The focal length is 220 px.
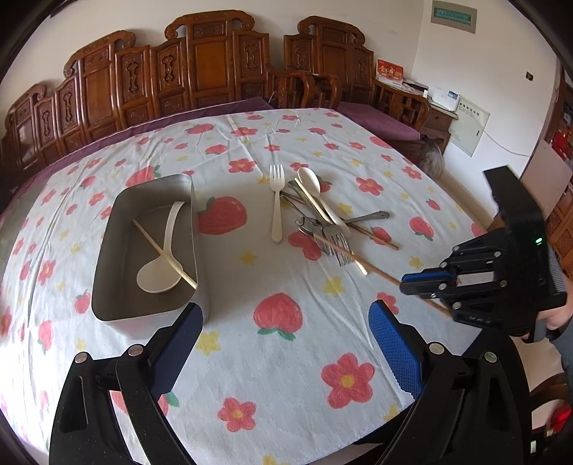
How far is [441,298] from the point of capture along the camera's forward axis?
0.162 metres

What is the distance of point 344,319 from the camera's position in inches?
8.65

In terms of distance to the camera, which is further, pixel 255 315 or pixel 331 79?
pixel 331 79

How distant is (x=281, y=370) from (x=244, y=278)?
0.360 ft

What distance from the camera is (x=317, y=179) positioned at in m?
0.356

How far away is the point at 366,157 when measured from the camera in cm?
46.6

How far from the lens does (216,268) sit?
0.814 ft

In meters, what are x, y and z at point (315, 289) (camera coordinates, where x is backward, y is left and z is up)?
(-0.242, -0.033, -0.051)

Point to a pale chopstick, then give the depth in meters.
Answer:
[160, 250], 0.236 meters

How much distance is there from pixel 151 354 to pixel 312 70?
61.37 inches

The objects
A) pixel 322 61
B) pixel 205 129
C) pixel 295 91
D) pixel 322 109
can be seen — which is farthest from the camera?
pixel 322 61

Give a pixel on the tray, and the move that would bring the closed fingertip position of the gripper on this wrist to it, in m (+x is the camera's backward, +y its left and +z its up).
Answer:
(107, 250), offset (-0.067, 0.212, 0.026)

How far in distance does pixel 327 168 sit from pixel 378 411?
1.318ft

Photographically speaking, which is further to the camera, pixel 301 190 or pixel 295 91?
pixel 295 91

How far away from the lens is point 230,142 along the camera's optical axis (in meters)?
0.462

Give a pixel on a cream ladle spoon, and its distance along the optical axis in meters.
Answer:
(160,275), 0.207 meters

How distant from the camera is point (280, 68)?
1.051m

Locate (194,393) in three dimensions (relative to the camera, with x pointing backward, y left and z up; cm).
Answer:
(-15.7, 8.5, -14.0)

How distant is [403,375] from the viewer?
69mm

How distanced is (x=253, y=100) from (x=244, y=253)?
1165mm

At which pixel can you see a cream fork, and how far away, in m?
[275, 200], 0.328 m
